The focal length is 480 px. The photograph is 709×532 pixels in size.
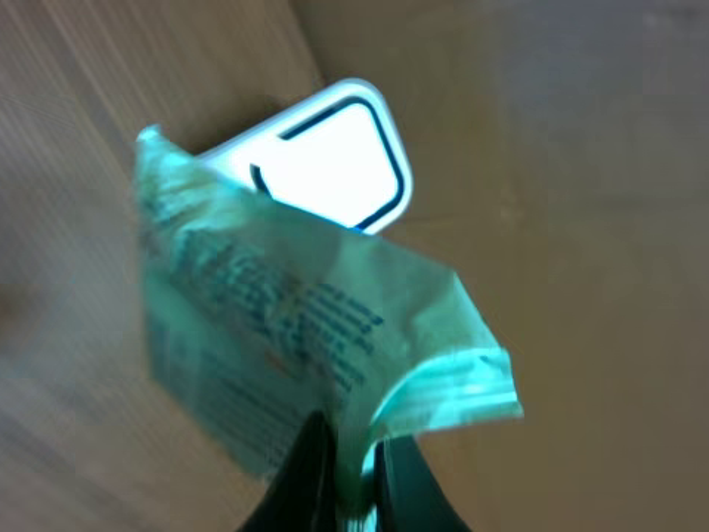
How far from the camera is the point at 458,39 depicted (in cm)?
32.3

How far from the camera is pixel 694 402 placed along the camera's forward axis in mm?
370

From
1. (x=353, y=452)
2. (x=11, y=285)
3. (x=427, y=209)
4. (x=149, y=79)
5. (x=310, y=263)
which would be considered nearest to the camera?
(x=353, y=452)

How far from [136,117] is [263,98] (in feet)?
0.297

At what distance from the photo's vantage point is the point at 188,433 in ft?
0.956

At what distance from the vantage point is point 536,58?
30.1 centimetres

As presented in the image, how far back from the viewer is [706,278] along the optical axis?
313 mm

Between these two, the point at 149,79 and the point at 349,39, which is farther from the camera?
the point at 349,39

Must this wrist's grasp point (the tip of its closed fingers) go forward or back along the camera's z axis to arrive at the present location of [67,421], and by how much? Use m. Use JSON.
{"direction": "forward", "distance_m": 0.151}

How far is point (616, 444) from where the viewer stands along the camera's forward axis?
44.4 cm

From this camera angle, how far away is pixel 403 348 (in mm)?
80

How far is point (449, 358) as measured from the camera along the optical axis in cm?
7.9

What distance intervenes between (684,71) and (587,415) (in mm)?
313

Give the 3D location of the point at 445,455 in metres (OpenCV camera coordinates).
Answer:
(0.089, 0.186, 0.469)

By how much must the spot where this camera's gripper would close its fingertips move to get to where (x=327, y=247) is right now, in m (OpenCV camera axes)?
(-0.006, -0.038, 0.006)

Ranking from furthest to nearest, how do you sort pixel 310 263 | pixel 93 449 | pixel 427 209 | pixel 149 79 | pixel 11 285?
pixel 427 209, pixel 149 79, pixel 93 449, pixel 11 285, pixel 310 263

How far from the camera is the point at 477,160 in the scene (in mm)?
367

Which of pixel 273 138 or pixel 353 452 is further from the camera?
pixel 273 138

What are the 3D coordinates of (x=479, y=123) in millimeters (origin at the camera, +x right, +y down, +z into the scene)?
(91, -104, 349)

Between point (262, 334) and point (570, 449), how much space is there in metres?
0.486

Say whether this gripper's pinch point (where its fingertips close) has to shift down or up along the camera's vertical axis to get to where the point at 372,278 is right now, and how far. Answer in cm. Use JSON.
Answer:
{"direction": "up", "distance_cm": 3.2}

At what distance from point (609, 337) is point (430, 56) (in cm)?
26.1

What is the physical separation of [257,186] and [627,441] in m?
0.402

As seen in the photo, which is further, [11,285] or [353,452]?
[11,285]

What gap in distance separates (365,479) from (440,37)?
324mm

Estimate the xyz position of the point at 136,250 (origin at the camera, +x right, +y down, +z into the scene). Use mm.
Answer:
(-124, -9, 273)

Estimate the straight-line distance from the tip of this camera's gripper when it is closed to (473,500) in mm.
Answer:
479
